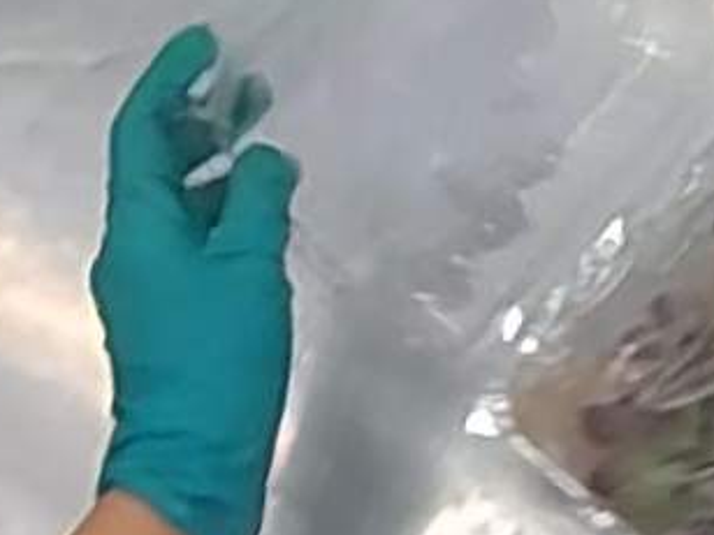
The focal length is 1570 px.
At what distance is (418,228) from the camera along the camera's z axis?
576 millimetres

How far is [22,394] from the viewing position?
672 mm

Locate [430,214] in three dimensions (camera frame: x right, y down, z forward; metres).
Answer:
(0.027, -0.019, 0.576)

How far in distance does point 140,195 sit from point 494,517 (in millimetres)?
222

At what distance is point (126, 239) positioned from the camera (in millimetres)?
482

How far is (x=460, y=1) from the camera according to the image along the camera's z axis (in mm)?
562

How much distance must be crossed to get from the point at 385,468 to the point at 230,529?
0.950 feet

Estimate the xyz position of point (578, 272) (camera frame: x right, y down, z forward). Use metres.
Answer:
(0.081, 0.002, 0.572)

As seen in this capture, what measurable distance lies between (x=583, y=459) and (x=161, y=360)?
167 mm

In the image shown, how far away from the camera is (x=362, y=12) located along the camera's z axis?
1.799ft

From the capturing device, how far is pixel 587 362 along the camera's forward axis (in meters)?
0.561

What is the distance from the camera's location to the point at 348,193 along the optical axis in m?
0.561

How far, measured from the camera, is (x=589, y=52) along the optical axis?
1.934ft

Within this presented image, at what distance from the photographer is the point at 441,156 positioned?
57.4 cm

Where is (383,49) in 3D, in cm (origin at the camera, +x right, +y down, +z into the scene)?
(0.9, -7.7, 55.5)
